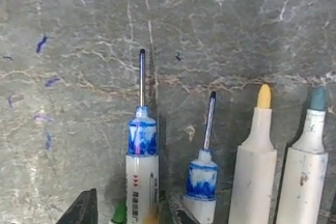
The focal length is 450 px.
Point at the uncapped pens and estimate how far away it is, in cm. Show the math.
Pixel: (308, 199)
Edges: (283, 179), (323, 186)
Apparent size = √((323 − 283)² + (186 − 179)²) = 41 px
Real size ≈ 1.2 cm
Distance from the camera = focal length × real size / apparent size = 450 × 1.2 / 41 = 13.2 cm
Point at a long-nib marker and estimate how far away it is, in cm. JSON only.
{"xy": [143, 158], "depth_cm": 14.1}
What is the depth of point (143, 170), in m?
0.142
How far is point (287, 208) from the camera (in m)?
0.145
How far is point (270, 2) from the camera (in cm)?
14.4
